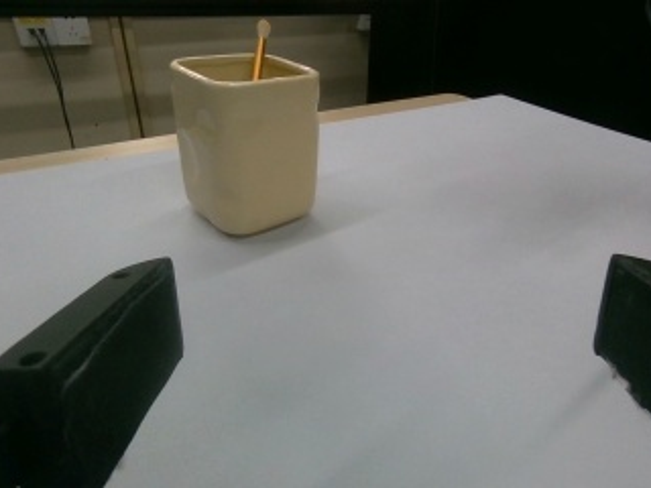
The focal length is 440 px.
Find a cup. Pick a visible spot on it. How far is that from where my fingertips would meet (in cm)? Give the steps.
Where the fingertips would meet: pixel (382, 272), depth ≈ 11.4 cm
Cup: pixel (247, 120), depth ≈ 27.0 cm
Ahead = object depth - fingertip depth = 27.0 - 11.4 = 15.6 cm
Right of the fingertips ≈ -6.9 cm
Down from the fingertips ≈ -8.3 cm
Straight-line distance = √(ahead² + right² + down²) = √(15.6² + (-6.9)² + (-8.3)²) = 19.0 cm
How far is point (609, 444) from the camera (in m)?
0.20
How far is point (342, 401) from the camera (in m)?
0.21
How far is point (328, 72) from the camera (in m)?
1.81
